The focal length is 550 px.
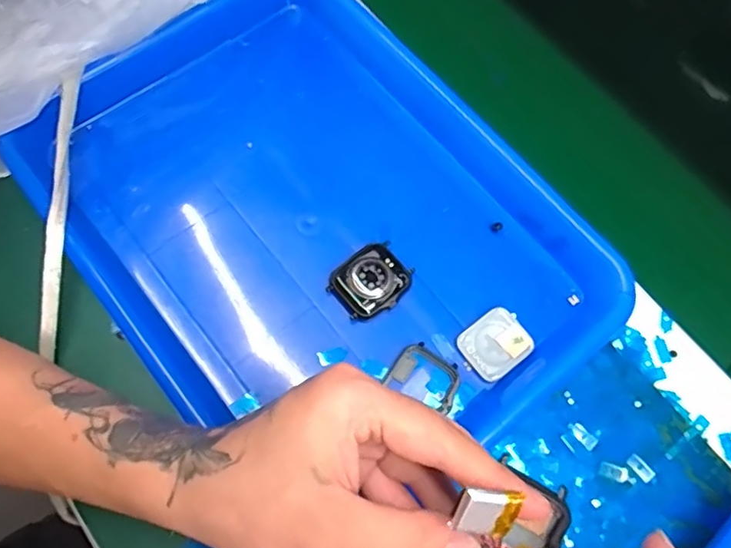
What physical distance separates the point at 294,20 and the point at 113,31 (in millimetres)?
127

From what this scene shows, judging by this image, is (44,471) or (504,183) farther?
(504,183)

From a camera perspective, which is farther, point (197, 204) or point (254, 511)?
point (197, 204)

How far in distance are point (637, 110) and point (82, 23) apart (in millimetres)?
917

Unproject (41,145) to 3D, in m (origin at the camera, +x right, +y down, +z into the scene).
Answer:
(-0.211, -0.084, 0.347)

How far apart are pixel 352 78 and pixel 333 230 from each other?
0.373 feet

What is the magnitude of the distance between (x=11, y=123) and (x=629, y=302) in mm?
377

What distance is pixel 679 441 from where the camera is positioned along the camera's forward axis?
1.081 ft

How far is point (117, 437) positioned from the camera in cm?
22.4

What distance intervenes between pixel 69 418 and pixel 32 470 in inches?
1.22

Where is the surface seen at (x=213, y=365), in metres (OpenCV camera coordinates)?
(-0.088, 0.053, 0.315)

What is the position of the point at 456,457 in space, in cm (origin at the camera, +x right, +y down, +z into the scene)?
(3.3, 6.6, 20.1)

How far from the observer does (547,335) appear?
1.123 ft

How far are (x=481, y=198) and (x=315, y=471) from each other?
21.6 centimetres

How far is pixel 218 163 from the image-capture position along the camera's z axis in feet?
1.17

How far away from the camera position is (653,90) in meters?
0.95

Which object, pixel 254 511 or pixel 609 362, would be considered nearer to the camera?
pixel 254 511

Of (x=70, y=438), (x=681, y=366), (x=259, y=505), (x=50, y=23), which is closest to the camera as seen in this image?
(x=259, y=505)

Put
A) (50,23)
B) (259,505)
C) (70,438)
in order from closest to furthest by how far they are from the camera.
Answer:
(259,505) < (70,438) < (50,23)

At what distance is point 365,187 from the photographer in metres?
0.36

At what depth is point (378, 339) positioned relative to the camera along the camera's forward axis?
0.33 meters

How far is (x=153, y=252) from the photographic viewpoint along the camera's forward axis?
33.3 cm

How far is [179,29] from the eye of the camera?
14.23 inches
